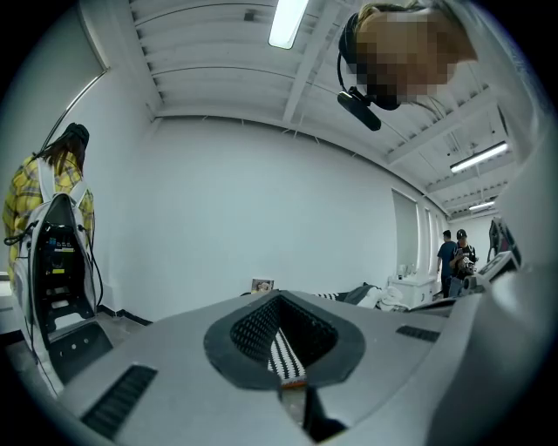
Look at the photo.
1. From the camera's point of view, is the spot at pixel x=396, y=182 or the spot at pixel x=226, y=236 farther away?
The spot at pixel x=396, y=182
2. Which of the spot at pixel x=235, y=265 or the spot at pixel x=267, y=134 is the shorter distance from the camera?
The spot at pixel x=235, y=265
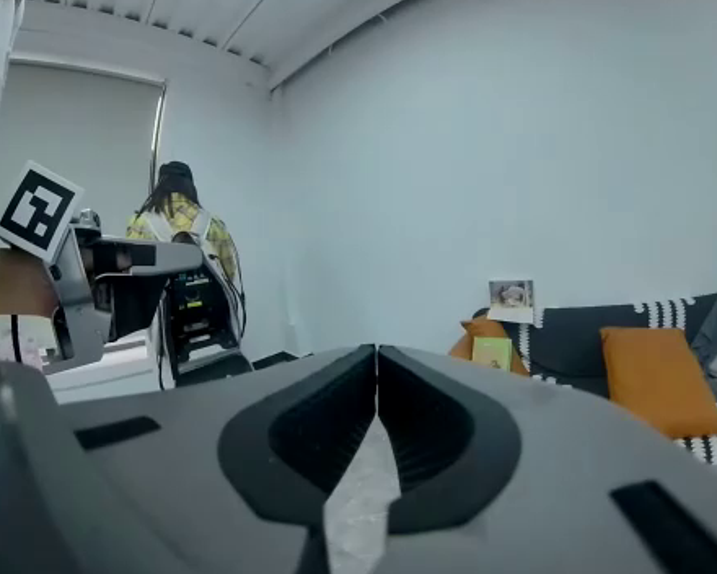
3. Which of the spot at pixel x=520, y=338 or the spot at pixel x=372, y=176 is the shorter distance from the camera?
The spot at pixel x=520, y=338
